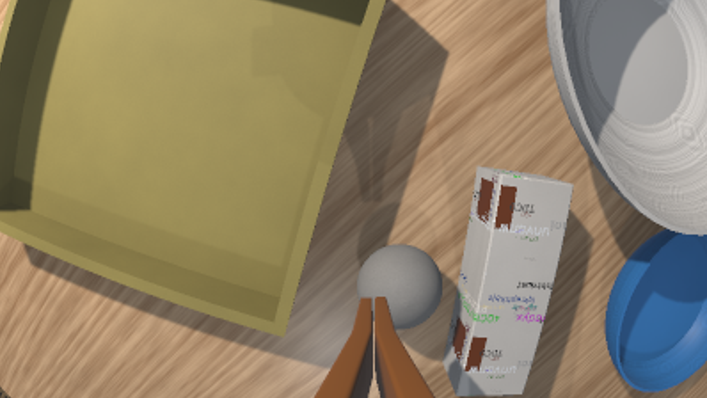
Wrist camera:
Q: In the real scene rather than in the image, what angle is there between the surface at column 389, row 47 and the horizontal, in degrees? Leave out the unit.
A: 0
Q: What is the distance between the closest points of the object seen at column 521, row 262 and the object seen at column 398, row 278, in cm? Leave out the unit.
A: 1.4
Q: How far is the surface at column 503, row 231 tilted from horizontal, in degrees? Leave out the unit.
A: 1
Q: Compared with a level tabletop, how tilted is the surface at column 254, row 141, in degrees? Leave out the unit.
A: 0
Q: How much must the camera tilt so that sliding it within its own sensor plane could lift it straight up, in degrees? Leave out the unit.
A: 80
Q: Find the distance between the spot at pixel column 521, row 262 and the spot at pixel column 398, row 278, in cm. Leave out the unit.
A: 5.6
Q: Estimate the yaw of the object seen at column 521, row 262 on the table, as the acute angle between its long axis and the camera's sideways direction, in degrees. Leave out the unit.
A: 84
